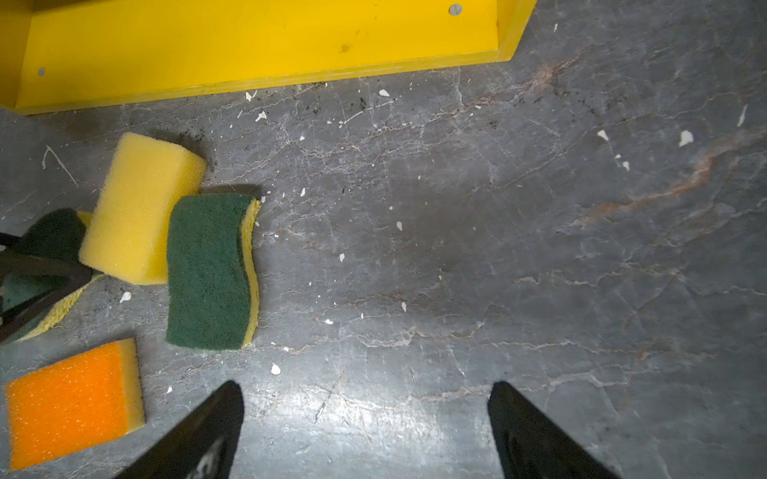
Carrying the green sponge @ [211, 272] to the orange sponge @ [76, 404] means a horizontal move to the left in the frame.
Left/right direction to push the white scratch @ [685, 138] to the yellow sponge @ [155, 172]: left.
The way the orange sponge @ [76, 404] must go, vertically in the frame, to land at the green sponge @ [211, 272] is up.
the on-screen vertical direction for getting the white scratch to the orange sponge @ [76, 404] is down
